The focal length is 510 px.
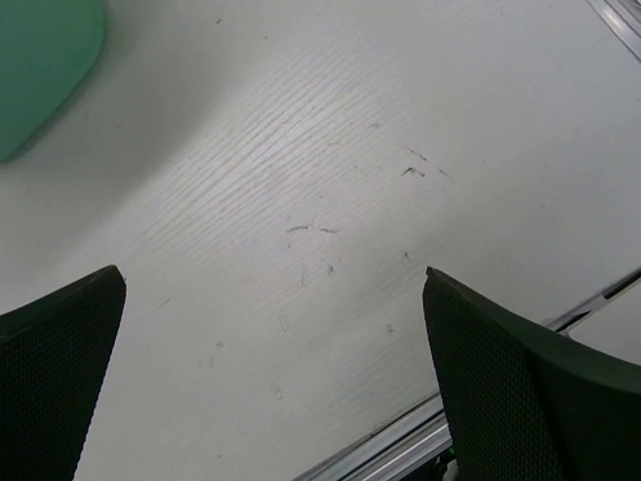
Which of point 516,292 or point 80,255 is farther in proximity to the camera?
point 80,255

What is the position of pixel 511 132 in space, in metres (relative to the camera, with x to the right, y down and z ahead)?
(0.121, -0.069, 0.323)

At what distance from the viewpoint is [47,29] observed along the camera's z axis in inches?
12.26

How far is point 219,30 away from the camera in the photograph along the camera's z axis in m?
0.355

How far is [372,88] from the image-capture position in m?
0.338

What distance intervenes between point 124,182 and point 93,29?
11.3 centimetres

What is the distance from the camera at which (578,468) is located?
0.072m

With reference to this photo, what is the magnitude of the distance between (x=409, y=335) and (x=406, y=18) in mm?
210

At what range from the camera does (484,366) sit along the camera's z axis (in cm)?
10.5

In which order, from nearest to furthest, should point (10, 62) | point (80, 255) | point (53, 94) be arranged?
point (10, 62) → point (53, 94) → point (80, 255)

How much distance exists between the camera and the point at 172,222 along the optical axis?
0.368 meters

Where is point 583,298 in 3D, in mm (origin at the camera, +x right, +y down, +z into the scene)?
(163, 36, 321)

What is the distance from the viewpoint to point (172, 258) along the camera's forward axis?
369 millimetres

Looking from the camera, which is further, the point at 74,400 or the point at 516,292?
the point at 516,292

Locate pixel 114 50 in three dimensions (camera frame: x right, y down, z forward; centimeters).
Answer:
(-15.7, -14.4, 37.0)

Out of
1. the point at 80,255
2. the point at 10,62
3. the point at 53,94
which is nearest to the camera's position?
the point at 10,62

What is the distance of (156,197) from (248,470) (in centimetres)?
20.9

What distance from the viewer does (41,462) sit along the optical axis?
101 mm

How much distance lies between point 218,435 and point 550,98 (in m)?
0.321

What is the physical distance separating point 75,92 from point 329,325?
0.865 ft

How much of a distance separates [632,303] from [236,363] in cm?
25.9

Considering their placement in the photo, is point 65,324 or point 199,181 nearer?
point 65,324

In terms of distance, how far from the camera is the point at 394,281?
0.341 meters
